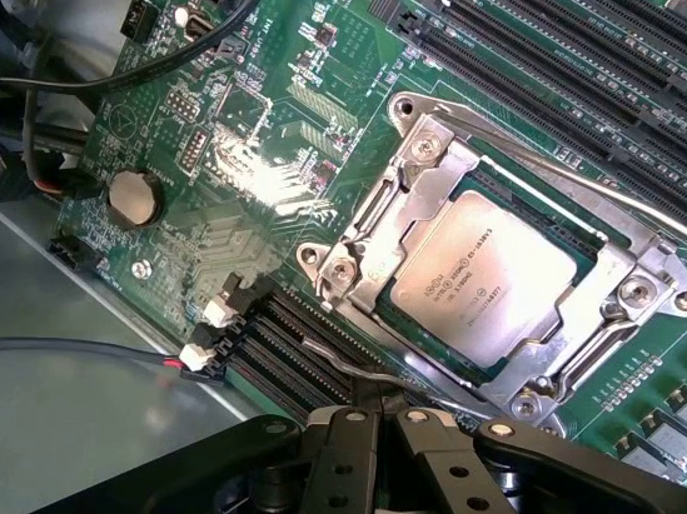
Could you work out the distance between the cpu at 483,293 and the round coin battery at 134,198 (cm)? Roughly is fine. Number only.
13
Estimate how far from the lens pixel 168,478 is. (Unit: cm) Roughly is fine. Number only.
8
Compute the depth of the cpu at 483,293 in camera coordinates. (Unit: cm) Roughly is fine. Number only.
14
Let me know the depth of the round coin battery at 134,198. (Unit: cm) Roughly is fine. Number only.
18
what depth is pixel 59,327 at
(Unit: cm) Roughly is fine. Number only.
17
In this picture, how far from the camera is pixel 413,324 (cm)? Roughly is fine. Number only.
15
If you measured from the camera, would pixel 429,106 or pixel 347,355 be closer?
pixel 429,106
